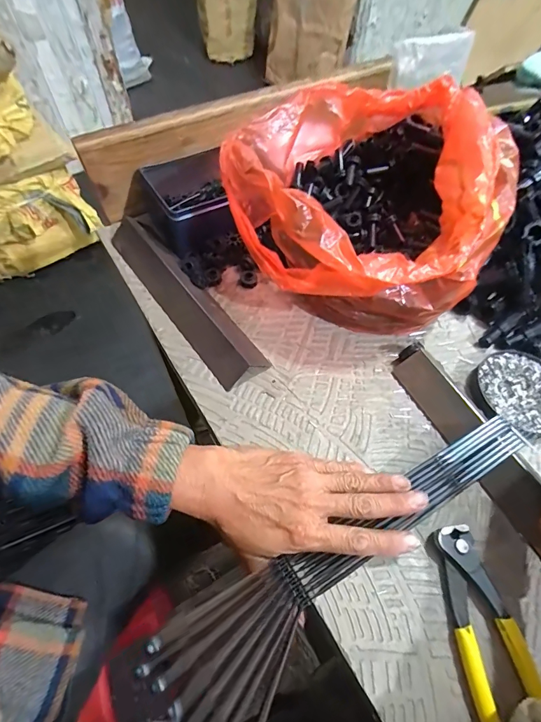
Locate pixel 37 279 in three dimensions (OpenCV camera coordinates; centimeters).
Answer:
(-96.0, -33.4, 154.2)

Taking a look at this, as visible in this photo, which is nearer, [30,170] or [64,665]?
[64,665]

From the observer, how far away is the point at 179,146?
1.412 ft

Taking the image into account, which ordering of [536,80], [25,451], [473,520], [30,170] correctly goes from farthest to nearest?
[30,170]
[536,80]
[473,520]
[25,451]

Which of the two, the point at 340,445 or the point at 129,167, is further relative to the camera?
the point at 129,167

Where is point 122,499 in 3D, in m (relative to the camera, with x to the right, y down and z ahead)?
(-0.100, 0.094, 0.253)

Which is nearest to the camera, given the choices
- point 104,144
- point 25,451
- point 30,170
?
point 25,451

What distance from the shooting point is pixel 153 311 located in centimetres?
39.4

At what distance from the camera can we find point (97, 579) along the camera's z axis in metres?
0.440

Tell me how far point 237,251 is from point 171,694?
0.998 m

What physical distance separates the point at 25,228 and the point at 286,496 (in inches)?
57.94

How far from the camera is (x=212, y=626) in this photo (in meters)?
0.921

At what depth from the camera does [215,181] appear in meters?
0.468

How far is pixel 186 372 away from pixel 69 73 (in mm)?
2009

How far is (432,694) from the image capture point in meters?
0.243

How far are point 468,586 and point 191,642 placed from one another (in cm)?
88.2

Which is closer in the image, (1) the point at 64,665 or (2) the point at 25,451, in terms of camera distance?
(2) the point at 25,451

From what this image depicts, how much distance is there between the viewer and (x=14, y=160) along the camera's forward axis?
125.5 cm

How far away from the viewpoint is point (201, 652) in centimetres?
89.3

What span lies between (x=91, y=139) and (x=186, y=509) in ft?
1.213

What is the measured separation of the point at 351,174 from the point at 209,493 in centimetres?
38.6

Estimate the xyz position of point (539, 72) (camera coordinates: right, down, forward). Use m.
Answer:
(0.384, -0.412, 0.535)

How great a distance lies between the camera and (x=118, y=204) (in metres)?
0.449
